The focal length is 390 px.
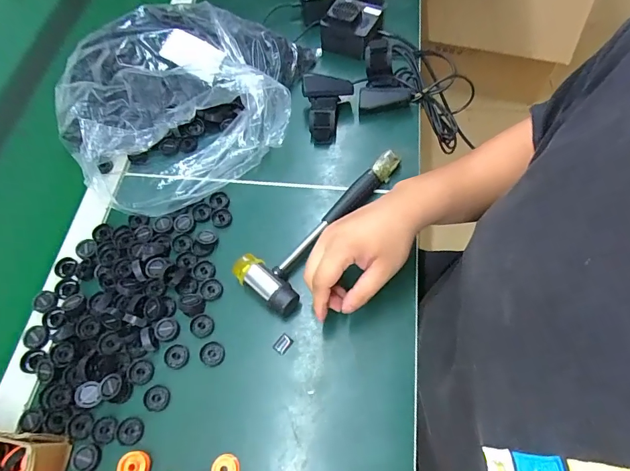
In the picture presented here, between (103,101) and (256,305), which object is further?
(103,101)

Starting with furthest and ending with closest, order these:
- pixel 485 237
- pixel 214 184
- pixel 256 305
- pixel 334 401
1. pixel 214 184
2. pixel 256 305
3. pixel 334 401
4. pixel 485 237

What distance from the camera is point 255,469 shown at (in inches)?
14.59

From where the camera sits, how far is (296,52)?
1.879 feet

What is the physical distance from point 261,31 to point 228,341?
43.6 centimetres

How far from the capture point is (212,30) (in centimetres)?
54.0

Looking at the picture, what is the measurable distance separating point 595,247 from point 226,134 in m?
0.445

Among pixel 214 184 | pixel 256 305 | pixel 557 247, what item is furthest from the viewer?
pixel 214 184

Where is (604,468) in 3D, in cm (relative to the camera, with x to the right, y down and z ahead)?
(13.5, 10.9, 18.3)

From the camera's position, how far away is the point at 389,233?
0.368 metres

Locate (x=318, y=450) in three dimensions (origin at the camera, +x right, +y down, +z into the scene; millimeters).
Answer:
(3, 207, 378)

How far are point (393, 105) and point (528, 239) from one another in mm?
326

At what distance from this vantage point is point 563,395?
21.3 centimetres

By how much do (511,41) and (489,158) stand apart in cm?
97.3

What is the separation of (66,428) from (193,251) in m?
0.217

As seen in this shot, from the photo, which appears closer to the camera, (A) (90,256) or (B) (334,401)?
(B) (334,401)

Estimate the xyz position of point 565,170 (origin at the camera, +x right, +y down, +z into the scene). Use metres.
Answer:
(0.163, -0.042, 0.256)

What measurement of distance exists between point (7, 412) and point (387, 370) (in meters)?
0.401

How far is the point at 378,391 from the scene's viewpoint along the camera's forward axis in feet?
1.324

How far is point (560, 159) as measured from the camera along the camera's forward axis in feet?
0.868

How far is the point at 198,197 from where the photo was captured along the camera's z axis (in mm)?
501

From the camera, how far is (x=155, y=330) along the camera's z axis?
16.90 inches

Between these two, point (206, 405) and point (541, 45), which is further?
point (541, 45)
